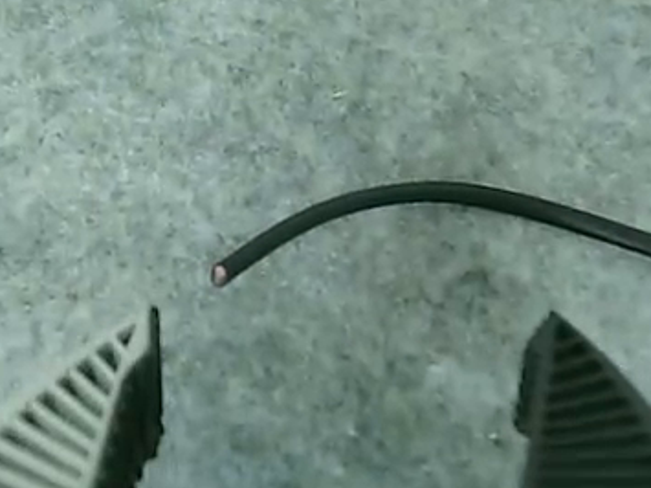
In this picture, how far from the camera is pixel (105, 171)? 18.0 cm
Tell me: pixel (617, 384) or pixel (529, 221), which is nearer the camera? pixel (617, 384)
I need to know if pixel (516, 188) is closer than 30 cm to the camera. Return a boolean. true
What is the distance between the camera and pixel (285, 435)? 16.9 cm
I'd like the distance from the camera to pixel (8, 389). 16.1 cm
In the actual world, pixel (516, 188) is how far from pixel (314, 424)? 7.5 cm
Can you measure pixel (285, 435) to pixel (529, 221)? 7.6 cm
